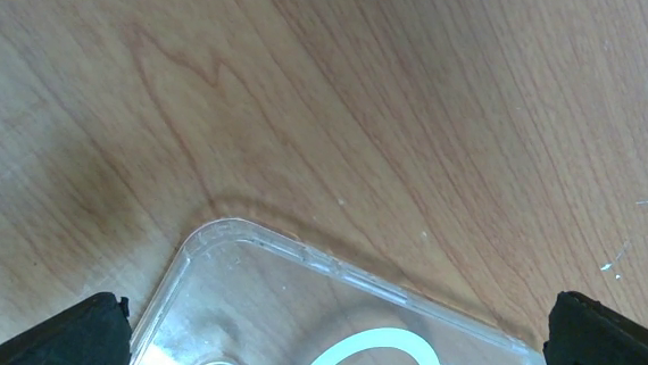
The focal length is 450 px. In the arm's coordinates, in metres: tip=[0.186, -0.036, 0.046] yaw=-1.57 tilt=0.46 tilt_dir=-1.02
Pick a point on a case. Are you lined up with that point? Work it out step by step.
Case: at (255, 303)
Where the gripper would land: (284, 251)
Gap right in the picture ≈ -0.009 m
Gap up in the picture ≈ -0.015 m
Picture right, in the arm's axes = (cos(yaw), sin(yaw)) = (cos(-1.57), sin(-1.57)) = (0.001, -1.000)
Picture up, in the arm's axes = (-sin(yaw), cos(yaw)) = (1.000, 0.001)
Move = gap right × picture right + gap up × picture up = -0.009 × (0.001, -1.000) + (-0.015) × (1.000, 0.001) = (-0.015, 0.009) m
New position = tip + move = (0.186, -0.036) + (-0.015, 0.009) = (0.171, -0.027) m
Distance to move = √((-0.015)² + 0.009²) = 0.017 m
Lined up (within 0.02 m)? 0.017 < 0.02, so yes
